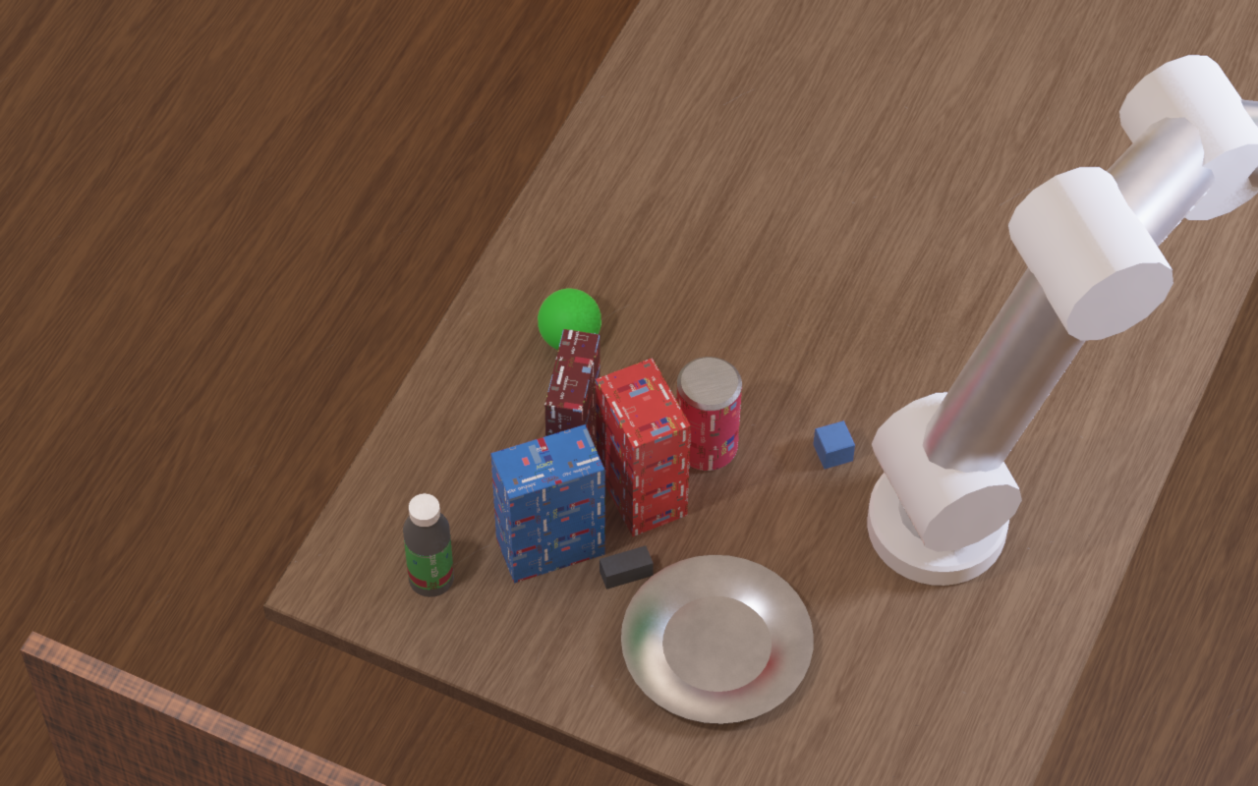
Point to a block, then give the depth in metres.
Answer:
[626, 567], 2.965 metres

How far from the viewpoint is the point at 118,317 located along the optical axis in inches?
168.34

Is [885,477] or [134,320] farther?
[134,320]

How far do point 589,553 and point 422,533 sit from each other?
0.195m

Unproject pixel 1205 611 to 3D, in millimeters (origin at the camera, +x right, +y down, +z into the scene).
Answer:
(788, 299, 4010)

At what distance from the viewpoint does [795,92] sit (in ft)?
10.977

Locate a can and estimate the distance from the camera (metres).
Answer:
[711,411], 2.961 metres

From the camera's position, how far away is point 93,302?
429.1 centimetres

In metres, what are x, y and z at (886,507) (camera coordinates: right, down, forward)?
(0.263, 0.117, 2.995)

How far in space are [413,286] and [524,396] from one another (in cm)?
122.7

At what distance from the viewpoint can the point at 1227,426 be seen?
4.179m

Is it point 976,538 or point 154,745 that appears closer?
point 154,745

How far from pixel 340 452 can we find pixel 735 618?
1305 mm

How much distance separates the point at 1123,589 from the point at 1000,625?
1.114 meters

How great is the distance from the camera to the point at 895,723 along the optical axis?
2.896 m

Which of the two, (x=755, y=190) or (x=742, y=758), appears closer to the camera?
(x=742, y=758)

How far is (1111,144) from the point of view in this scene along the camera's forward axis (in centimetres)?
330.6

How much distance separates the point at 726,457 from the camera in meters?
3.046

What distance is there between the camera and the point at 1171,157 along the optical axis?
9.036 feet
